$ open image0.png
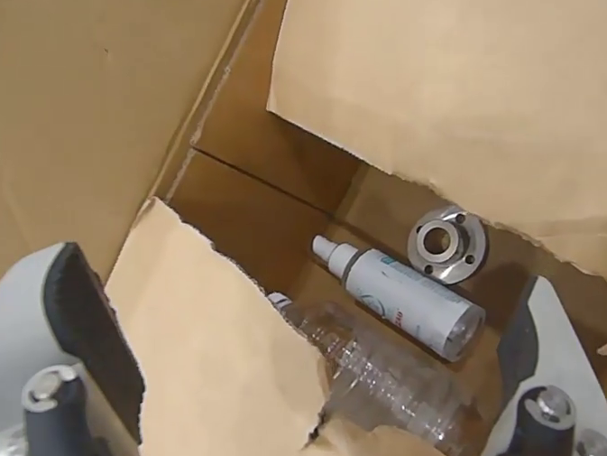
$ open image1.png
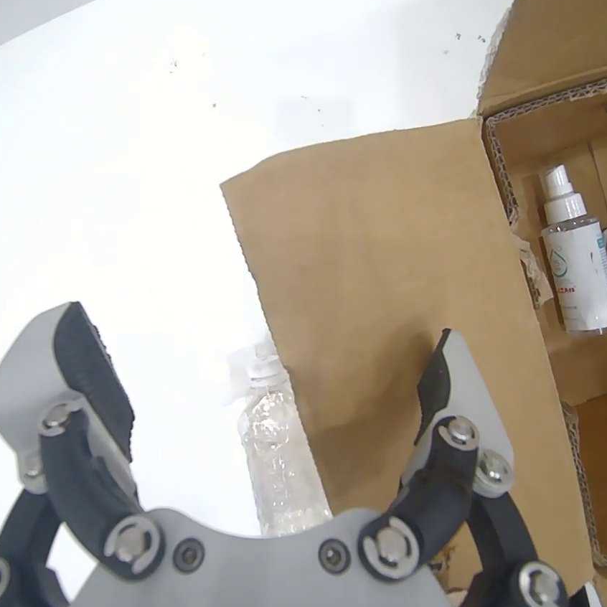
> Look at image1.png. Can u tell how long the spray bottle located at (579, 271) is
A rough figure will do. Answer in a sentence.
In real life, the spray bottle located at (579, 271) is about 0.14 m long.
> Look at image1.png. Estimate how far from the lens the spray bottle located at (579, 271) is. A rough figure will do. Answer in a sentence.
The spray bottle located at (579, 271) has a depth from the camera of 0.26 m.
